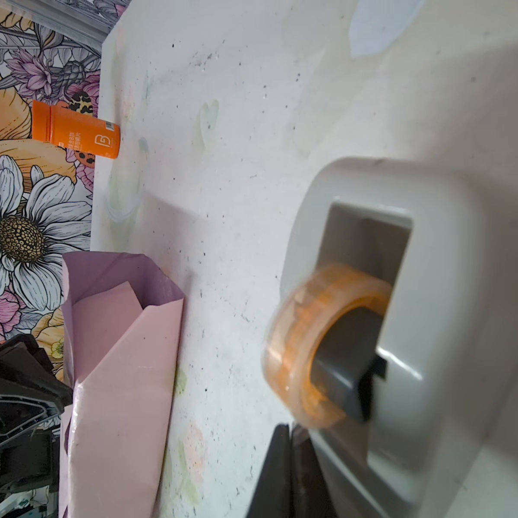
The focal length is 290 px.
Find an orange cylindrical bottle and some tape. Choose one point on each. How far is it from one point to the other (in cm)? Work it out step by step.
Orange cylindrical bottle: pixel (74, 130), depth ≈ 43.5 cm
Tape: pixel (339, 288), depth ≈ 6.9 cm
Offset across the image ≈ 39.4 cm
Depth offset = 43.5 - 6.9 = 36.6 cm
Straight-line distance = √(offset across the image² + depth offset²) = √(39.4² + 36.6²) = 53.8 cm
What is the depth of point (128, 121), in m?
0.431
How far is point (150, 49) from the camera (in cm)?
35.3
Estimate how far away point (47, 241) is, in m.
0.704
